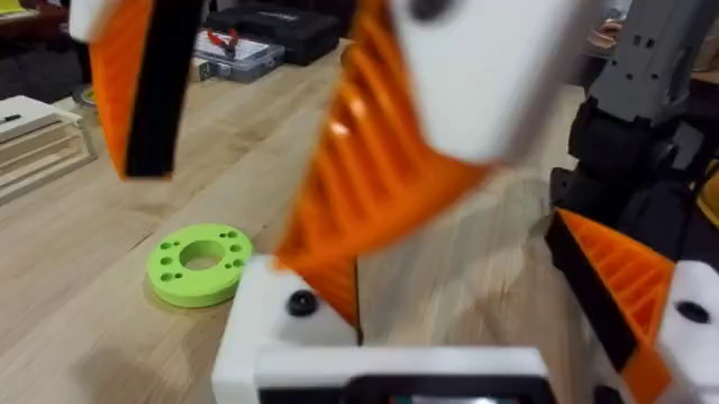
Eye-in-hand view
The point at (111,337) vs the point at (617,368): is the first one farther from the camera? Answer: yes
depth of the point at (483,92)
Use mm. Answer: Approximately 74 mm.
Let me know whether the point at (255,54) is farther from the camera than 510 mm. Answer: yes
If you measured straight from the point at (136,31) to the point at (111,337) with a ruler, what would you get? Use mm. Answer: Approximately 243 mm.
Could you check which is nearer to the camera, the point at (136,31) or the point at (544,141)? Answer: The closer one is the point at (136,31).
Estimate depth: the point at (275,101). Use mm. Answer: I'd say 661 mm.
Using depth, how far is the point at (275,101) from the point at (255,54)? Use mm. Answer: My estimate is 129 mm.
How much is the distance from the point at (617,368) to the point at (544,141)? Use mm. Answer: That's roughly 542 mm.
